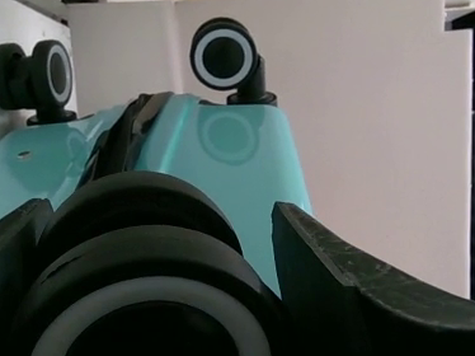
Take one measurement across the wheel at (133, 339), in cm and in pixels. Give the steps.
Real size ~ 5.1 cm
Edges: (12, 339), (290, 339)
Apparent size = 290 - 12 = 278 px
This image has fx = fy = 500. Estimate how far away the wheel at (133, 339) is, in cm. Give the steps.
Depth = focal length * real size / apparent size = 500 * 5.1 / 278 = 9.2 cm
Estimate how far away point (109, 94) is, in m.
0.725
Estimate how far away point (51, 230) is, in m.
0.119
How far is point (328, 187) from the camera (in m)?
0.730
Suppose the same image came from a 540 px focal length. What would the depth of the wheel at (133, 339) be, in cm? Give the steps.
Depth = focal length * real size / apparent size = 540 * 5.1 / 278 = 9.9 cm
